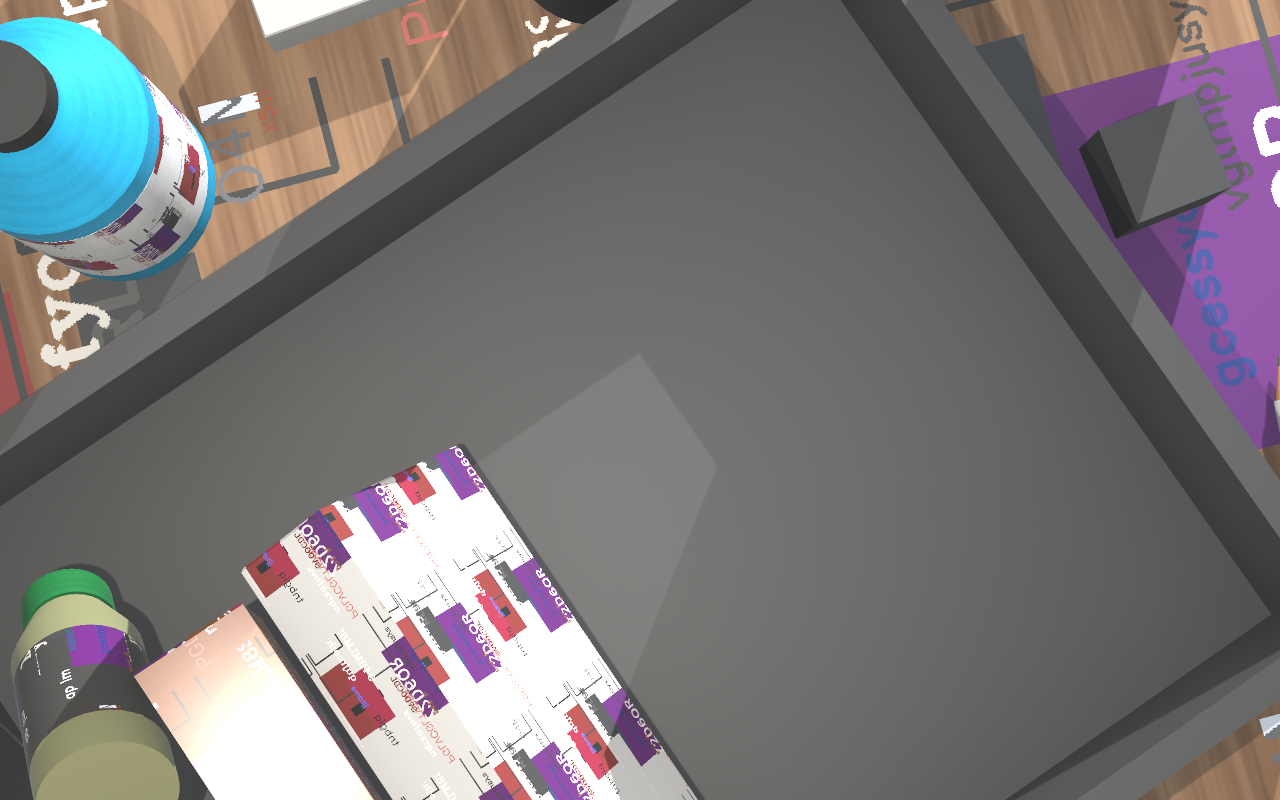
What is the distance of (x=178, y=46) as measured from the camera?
2.587 feet

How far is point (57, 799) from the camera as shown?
0.653 meters

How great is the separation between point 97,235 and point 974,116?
28.1 centimetres

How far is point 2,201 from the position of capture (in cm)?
66.4

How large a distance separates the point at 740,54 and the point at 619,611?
0.200 m

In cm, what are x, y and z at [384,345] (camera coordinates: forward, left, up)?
(77.7, 8.9, 1.9)

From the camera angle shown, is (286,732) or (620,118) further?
(620,118)

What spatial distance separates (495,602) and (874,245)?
0.608 feet

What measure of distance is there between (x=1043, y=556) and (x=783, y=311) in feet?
0.406

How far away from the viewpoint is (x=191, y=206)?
2.469 feet

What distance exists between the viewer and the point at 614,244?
2.559 feet

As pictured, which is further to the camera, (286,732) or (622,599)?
(622,599)

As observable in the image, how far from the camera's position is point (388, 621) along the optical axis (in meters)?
0.675

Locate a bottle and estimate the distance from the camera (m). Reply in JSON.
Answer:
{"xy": [86, 697], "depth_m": 0.665}

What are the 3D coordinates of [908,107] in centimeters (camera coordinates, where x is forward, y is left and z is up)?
(78.4, -9.4, 10.3)

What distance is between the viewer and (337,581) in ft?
2.231

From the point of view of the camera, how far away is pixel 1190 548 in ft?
2.532

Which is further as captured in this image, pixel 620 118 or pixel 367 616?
pixel 620 118
